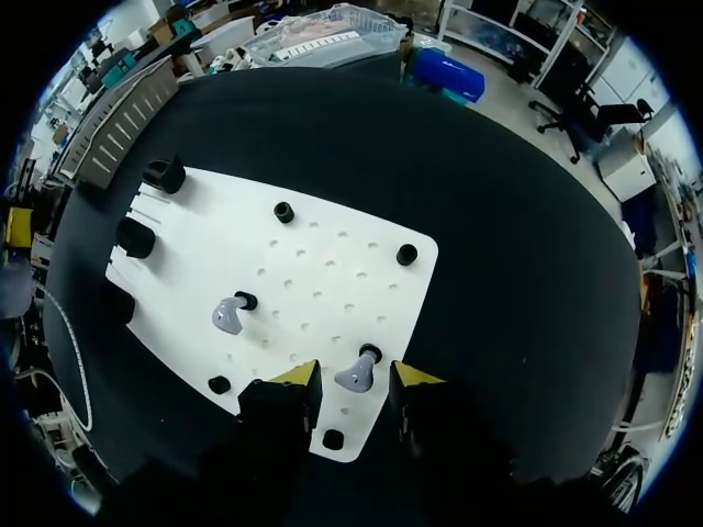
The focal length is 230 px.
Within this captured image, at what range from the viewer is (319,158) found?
0.531 ft

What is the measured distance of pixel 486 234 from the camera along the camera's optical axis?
0.493ft

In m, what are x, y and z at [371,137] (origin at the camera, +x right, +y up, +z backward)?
(0.013, 0.113, -0.166)

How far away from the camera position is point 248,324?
13.2 cm

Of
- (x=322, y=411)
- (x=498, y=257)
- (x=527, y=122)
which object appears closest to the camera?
(x=322, y=411)

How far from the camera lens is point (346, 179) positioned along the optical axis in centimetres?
15.8

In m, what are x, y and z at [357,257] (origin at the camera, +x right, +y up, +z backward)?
(0.001, 0.011, -0.140)

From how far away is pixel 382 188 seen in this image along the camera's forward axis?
0.156 m

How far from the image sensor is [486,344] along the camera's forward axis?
0.136m

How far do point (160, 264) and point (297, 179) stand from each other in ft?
0.436

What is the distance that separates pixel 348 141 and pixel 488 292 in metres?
0.157

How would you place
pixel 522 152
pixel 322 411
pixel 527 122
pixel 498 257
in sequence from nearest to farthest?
pixel 322 411, pixel 498 257, pixel 522 152, pixel 527 122

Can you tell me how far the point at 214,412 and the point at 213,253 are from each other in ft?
0.389

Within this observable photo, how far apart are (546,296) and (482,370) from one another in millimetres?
84

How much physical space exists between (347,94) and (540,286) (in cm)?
24.8

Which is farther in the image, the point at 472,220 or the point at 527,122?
the point at 527,122

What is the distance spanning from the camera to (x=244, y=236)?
14.3 centimetres

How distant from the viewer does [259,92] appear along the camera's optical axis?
185mm

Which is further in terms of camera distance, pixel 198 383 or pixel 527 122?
pixel 527 122

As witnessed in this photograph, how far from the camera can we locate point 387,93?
18.0 cm

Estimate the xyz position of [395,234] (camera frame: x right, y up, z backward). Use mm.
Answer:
(25, 26, -143)

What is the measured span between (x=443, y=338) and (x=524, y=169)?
0.598ft
